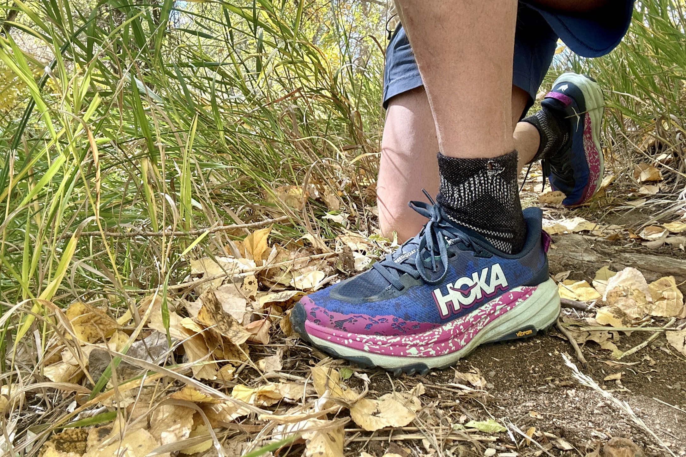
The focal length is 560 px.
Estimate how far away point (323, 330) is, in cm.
60.0
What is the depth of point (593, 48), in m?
0.762
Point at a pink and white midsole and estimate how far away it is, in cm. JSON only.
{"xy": [448, 333], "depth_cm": 60.7}
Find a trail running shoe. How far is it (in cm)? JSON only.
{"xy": [435, 300], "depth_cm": 61.7}
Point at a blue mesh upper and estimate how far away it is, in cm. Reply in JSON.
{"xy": [421, 292], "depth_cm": 62.0}
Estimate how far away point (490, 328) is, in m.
0.634
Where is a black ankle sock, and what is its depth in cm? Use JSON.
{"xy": [484, 198], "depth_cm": 61.5}
